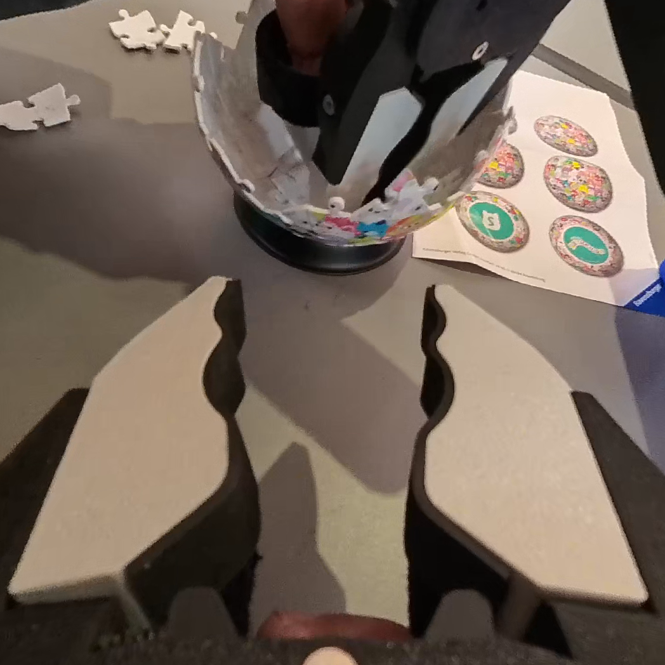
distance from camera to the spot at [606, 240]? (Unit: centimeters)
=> 29.8 cm
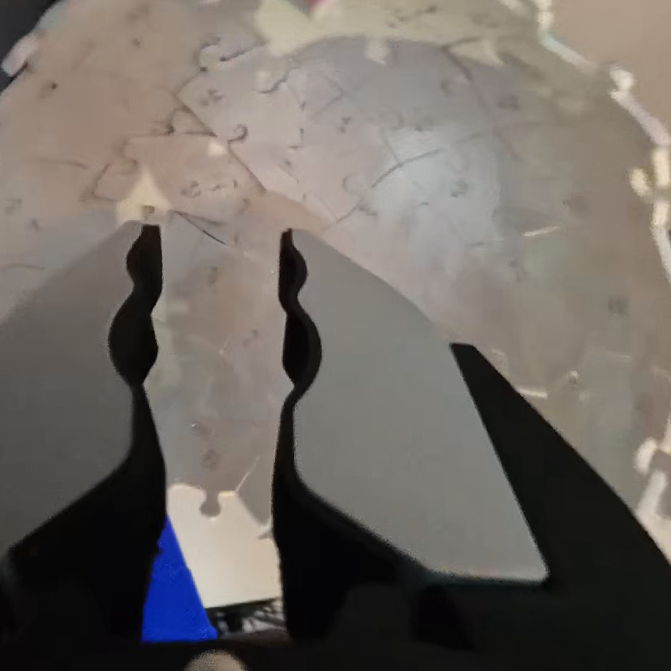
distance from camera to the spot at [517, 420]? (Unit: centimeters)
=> 8.8 cm
